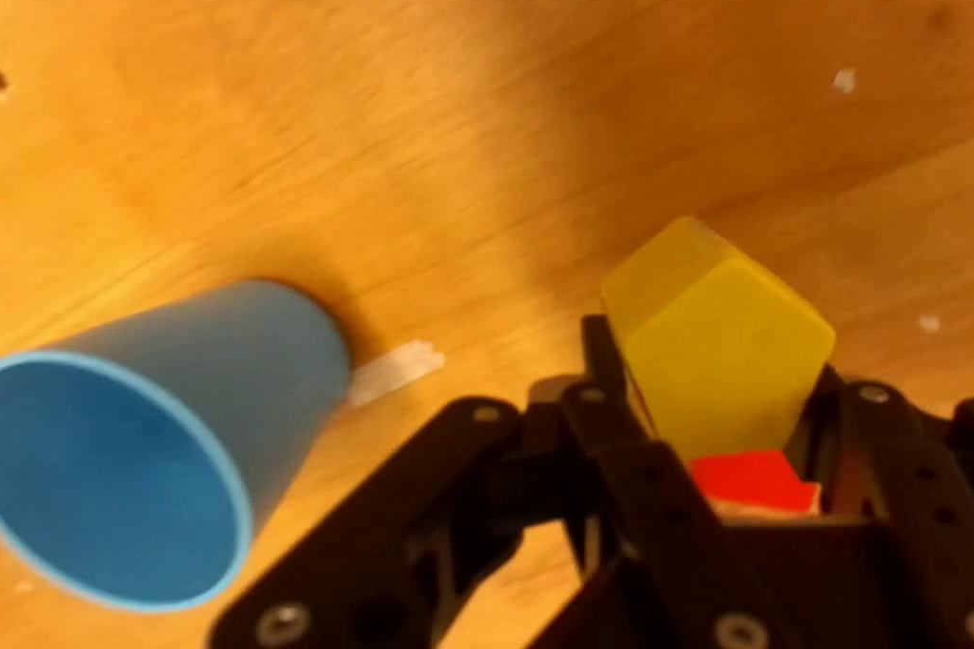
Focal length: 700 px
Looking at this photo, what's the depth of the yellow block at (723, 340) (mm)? 134 mm from the camera.
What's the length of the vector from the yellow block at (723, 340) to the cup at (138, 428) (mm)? I get 195 mm.
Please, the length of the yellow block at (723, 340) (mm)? About 51 mm.
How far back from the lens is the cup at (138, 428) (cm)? Roughly 22.6 cm from the viewpoint.
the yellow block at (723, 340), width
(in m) Around 0.036 m across.
